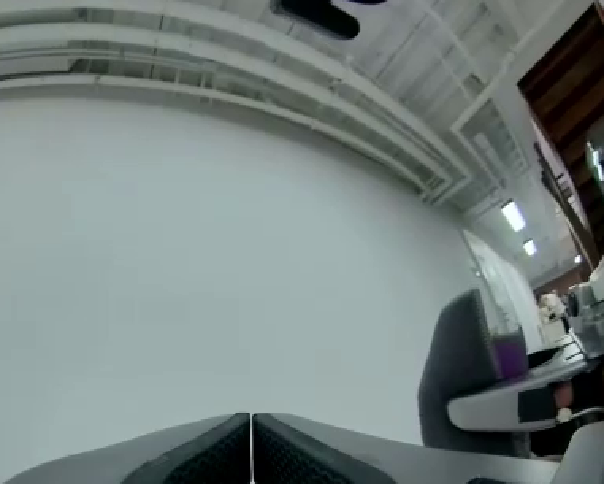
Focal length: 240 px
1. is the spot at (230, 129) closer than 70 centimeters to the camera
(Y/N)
N
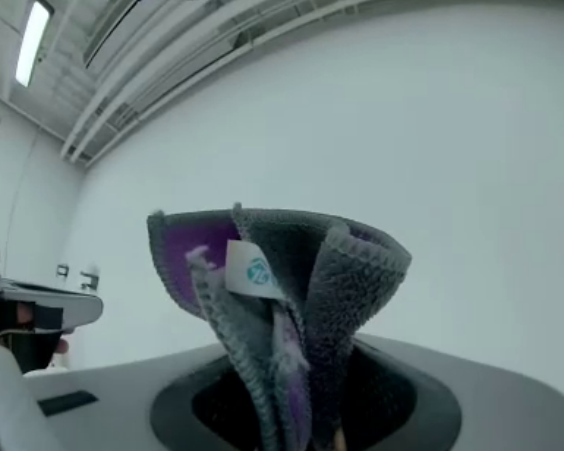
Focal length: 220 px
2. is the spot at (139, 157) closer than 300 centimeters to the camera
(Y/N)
Y
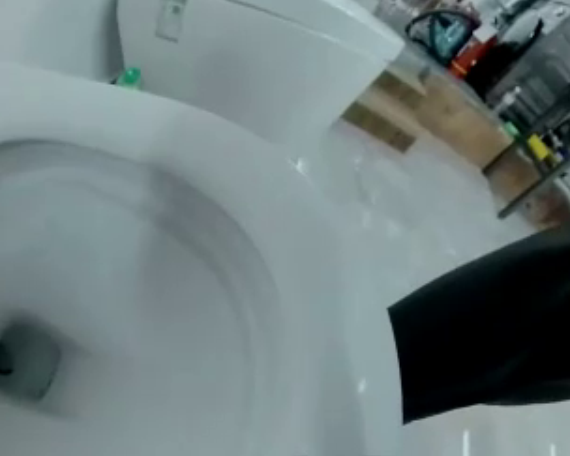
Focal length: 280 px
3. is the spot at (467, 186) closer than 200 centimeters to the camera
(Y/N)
Y
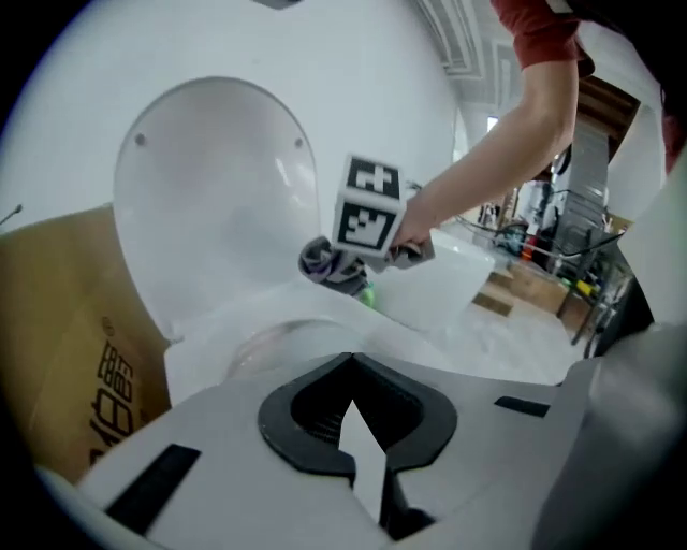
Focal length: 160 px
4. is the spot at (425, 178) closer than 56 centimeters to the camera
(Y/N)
N
